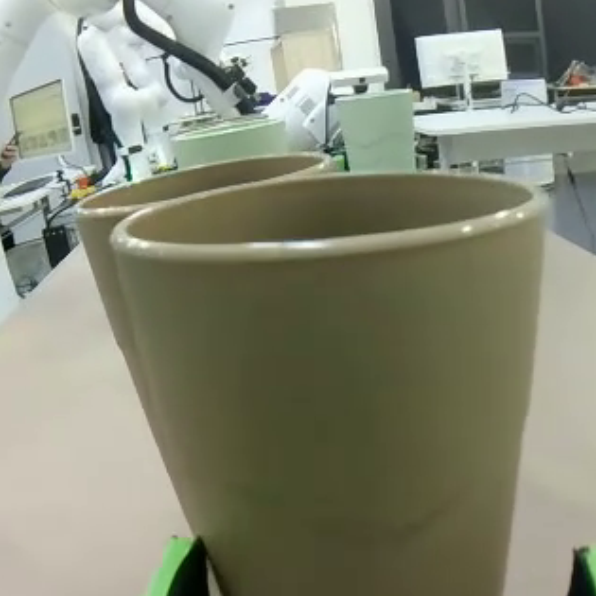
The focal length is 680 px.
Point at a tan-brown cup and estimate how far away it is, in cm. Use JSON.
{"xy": [337, 326], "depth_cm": 8.8}
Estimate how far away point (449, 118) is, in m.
2.09
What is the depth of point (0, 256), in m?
0.96
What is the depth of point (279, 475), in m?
0.11
